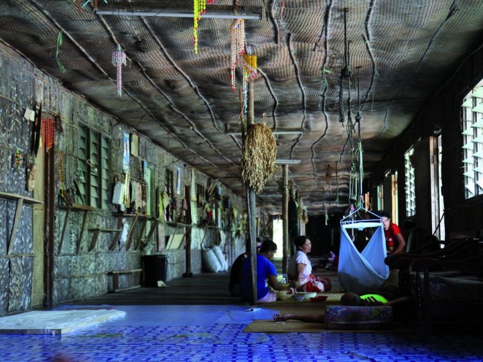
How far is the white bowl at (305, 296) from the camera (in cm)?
895.3
